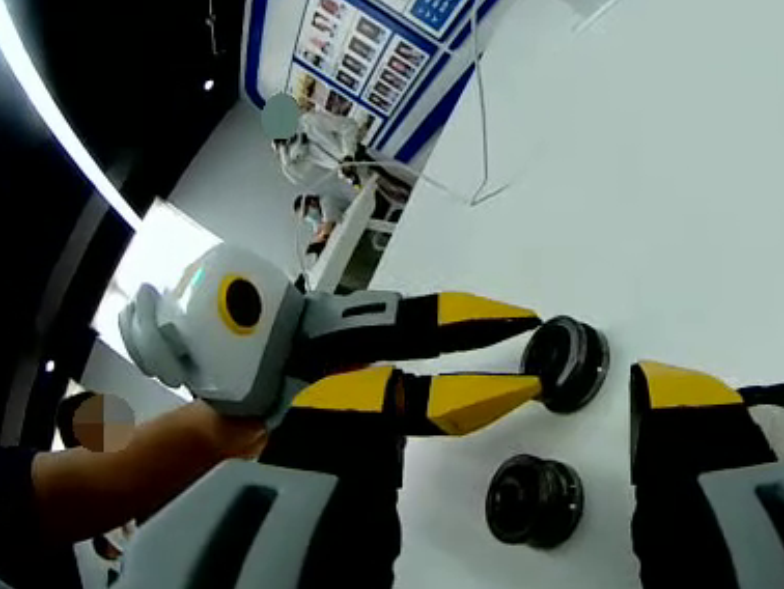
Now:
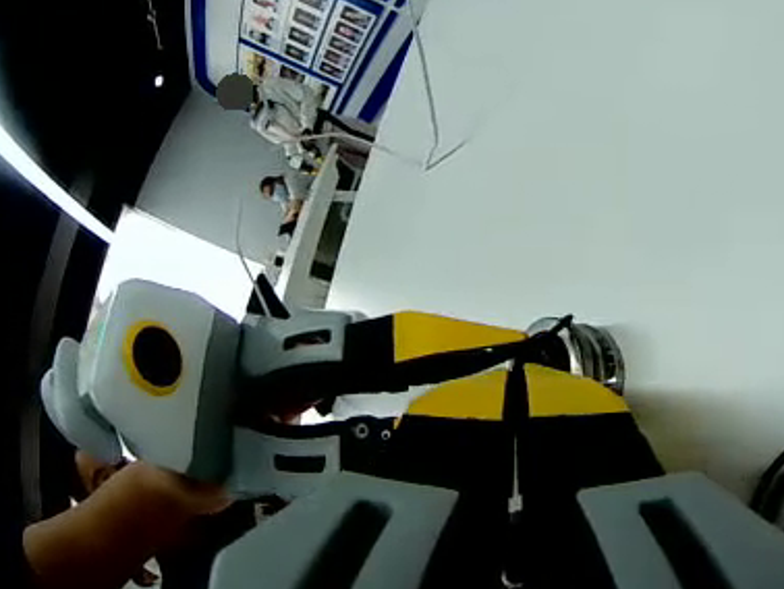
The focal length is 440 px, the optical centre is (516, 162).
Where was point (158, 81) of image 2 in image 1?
[208, 85]
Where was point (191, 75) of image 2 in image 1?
[241, 86]
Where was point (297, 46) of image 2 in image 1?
[349, 74]
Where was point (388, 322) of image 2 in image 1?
[435, 298]
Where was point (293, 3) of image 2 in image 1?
[350, 31]
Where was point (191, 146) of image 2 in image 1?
[232, 153]
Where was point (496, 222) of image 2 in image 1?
[530, 250]
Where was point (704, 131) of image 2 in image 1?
[691, 189]
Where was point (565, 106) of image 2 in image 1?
[595, 163]
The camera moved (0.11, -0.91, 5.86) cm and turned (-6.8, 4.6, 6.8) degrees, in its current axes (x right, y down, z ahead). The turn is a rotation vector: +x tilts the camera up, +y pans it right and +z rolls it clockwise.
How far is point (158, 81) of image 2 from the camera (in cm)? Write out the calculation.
Match in image 1: (208, 85)
Lens distortion: too large to triangulate
Depth ≈ 287.7 cm
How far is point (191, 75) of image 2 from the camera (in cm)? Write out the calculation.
Match in image 1: (241, 86)
Lens distortion: too large to triangulate
Depth ≈ 350.9 cm
